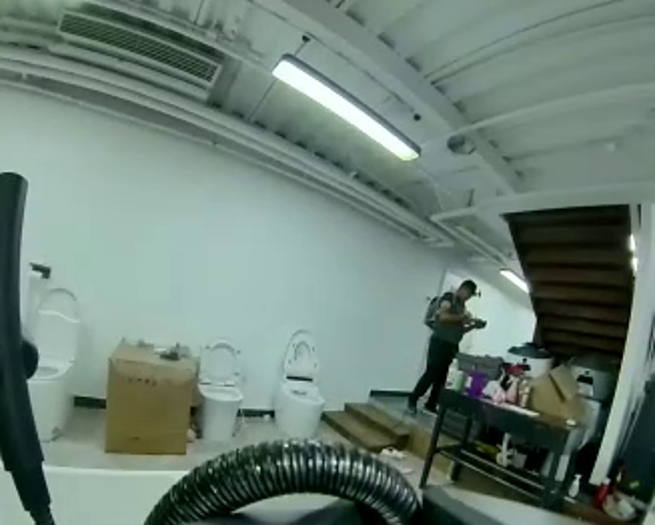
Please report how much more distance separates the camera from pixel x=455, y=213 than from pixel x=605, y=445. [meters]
1.73 meters
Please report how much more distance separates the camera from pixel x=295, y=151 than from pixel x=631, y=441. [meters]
1.61 meters
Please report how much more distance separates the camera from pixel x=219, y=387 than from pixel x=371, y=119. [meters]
0.43 meters
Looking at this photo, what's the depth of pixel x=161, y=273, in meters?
2.54 meters
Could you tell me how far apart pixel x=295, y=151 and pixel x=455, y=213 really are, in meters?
1.65 meters
